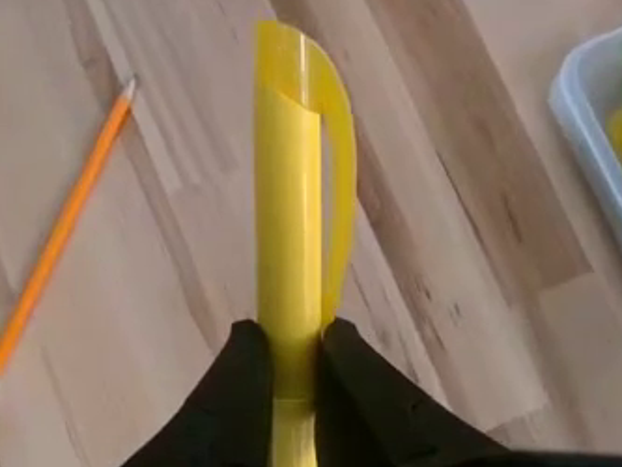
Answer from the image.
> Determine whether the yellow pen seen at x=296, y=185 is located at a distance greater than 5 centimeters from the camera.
Yes.
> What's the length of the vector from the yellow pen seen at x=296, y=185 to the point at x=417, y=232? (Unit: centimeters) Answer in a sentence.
The estimated distance from the point at x=417, y=232 to the yellow pen seen at x=296, y=185 is 21.5 centimeters.
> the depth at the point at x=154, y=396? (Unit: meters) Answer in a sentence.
From the viewpoint of this photo, the point at x=154, y=396 is 0.294 meters away.
